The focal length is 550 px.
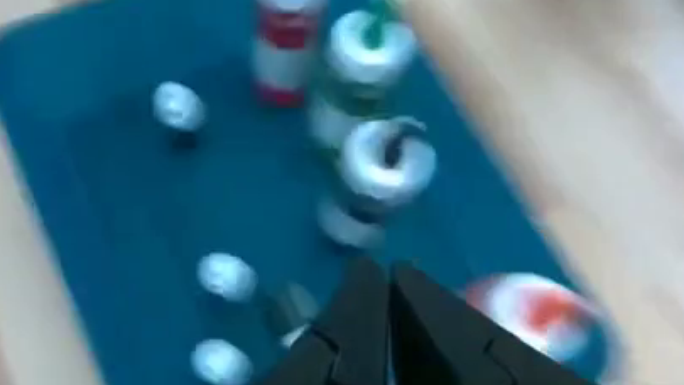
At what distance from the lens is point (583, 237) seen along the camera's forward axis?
0.31 metres

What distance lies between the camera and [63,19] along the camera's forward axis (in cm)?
24.5

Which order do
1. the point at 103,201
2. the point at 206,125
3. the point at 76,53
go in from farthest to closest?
the point at 206,125
the point at 103,201
the point at 76,53

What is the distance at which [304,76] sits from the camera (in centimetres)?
28.4

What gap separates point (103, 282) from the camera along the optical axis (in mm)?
250

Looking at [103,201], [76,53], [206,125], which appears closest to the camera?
[76,53]

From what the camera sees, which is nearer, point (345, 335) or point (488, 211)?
point (345, 335)

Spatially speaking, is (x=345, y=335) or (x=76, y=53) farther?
(x=76, y=53)

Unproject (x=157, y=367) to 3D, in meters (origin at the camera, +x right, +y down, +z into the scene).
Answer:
(-0.088, 0.083, 0.259)

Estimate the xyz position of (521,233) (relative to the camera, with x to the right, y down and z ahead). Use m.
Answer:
(0.082, 0.019, 0.252)

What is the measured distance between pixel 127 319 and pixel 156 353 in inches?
0.84

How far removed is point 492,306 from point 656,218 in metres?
0.18

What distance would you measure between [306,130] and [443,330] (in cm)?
24.6

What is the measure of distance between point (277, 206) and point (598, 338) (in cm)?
16.5

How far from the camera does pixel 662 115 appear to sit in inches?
13.48

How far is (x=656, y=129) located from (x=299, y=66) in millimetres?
226

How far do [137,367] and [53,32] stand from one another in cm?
15.5

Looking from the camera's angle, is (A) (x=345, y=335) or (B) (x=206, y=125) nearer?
(A) (x=345, y=335)

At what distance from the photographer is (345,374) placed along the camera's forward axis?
0.06 meters

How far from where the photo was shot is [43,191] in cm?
22.6

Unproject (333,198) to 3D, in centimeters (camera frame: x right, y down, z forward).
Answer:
(-0.4, 0.3, 25.4)

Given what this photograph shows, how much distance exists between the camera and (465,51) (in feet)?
1.13

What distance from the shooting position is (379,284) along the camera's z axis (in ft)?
0.30
